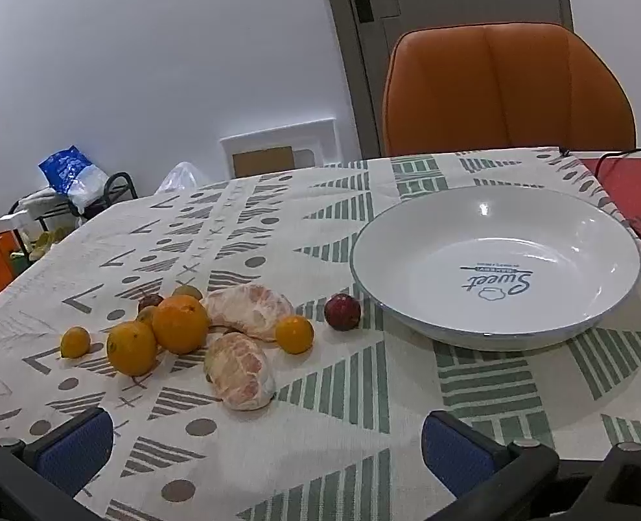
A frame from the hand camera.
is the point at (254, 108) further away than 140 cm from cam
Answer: yes
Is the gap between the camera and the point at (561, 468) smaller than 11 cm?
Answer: yes
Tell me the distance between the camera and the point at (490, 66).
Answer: ~81.8 cm
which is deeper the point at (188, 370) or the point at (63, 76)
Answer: the point at (63, 76)
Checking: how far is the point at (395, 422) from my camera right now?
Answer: ~25.0 cm
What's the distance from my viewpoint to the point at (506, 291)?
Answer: ~32.8 cm
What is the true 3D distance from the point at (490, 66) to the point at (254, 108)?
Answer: ~119.9 cm
